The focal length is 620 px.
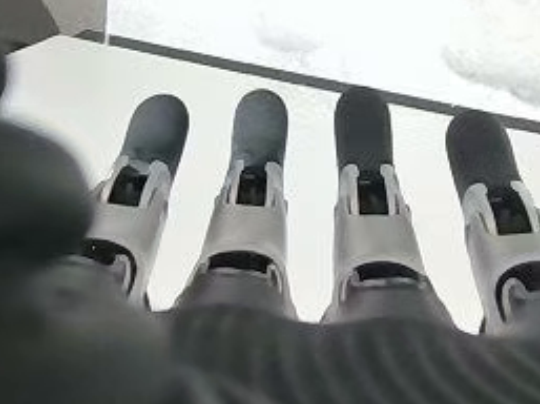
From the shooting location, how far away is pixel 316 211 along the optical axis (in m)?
0.368

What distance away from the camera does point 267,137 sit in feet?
0.469

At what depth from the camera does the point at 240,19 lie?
2.016 feet

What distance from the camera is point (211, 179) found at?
0.388 m

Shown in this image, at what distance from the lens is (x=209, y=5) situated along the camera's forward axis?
616 millimetres

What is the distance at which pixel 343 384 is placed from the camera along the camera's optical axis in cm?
6.6

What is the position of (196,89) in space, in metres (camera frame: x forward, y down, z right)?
(0.507, -0.093, -0.061)

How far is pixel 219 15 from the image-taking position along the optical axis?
61.8 cm

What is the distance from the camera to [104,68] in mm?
526

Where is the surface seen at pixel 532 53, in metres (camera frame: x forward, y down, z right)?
(0.560, -0.134, 0.237)

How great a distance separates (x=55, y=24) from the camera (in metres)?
0.666
